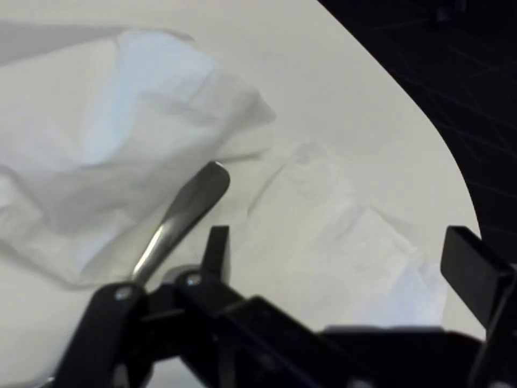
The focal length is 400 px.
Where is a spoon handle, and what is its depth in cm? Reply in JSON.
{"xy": [183, 215], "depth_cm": 18.7}
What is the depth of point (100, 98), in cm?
13.8
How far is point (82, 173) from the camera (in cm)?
13.5
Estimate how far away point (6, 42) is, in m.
0.133
